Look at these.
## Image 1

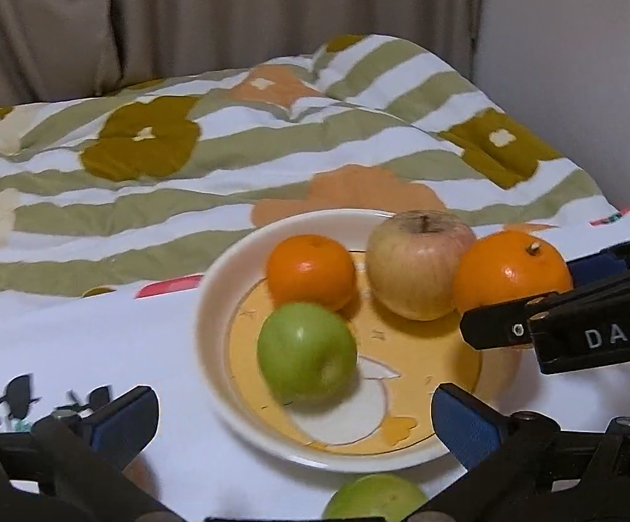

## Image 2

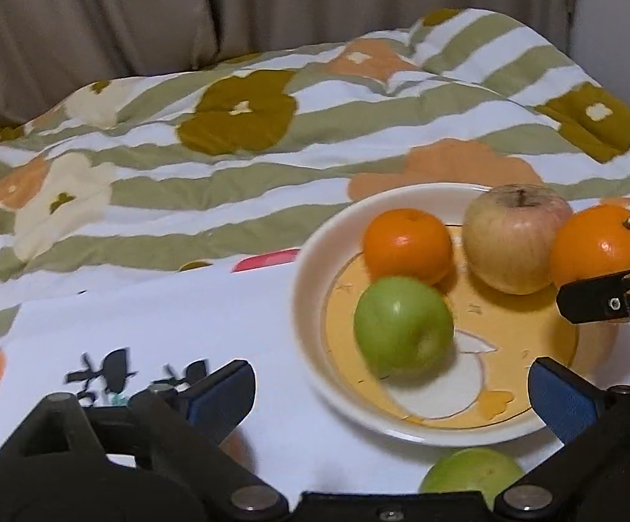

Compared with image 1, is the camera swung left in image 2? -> yes
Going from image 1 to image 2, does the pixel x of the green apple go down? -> no
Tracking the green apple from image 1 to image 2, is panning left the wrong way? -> yes
